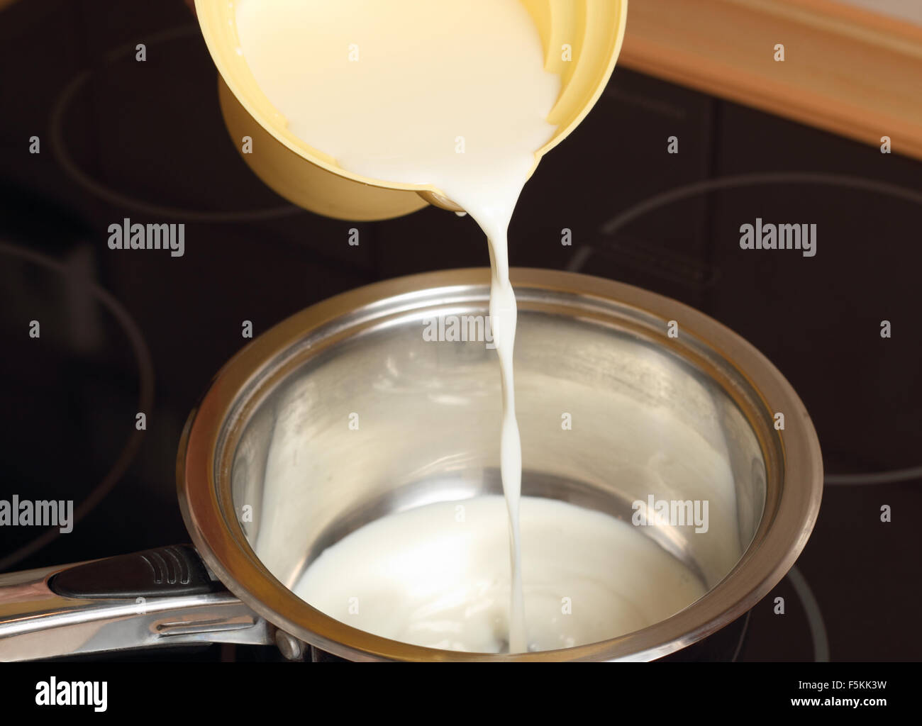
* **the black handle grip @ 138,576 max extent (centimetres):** 4.2
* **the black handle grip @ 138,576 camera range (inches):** 17.2
